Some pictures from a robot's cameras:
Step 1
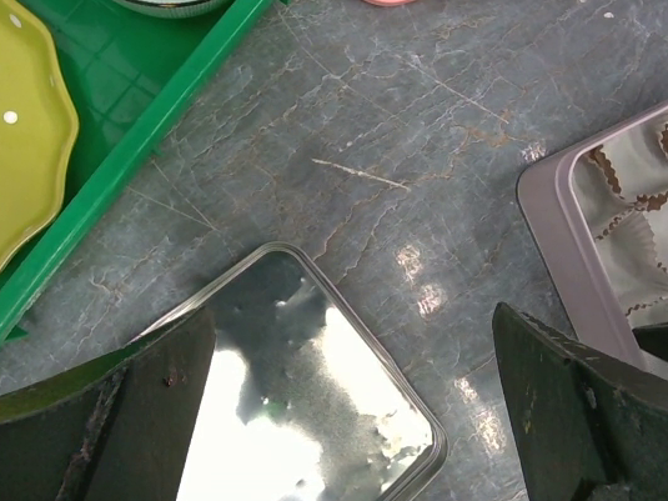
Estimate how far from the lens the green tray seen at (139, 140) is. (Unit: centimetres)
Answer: 24
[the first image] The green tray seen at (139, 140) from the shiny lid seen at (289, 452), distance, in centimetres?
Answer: 20
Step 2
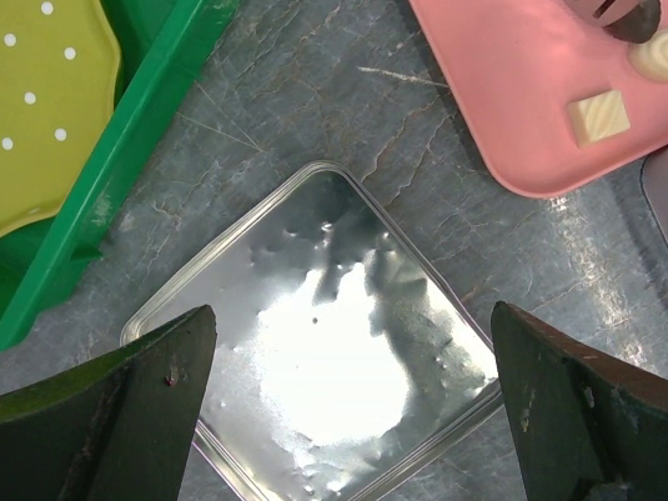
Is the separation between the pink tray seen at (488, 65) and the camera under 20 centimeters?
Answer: no
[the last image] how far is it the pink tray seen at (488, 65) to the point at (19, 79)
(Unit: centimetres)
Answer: 28
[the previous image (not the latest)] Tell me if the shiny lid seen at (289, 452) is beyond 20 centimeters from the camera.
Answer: yes
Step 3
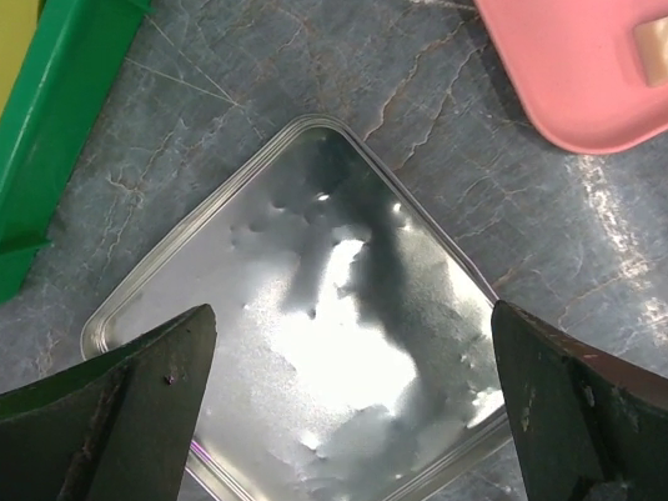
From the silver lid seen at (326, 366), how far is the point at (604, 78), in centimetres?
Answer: 19
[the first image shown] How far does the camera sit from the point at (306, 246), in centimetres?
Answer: 32
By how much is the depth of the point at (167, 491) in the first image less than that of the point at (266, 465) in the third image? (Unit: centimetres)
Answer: 16
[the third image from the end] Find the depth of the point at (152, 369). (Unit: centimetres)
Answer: 11
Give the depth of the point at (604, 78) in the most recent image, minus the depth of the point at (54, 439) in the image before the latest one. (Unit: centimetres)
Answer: 13
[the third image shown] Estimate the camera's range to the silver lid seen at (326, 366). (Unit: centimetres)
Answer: 26
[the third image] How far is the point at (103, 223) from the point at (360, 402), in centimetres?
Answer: 16
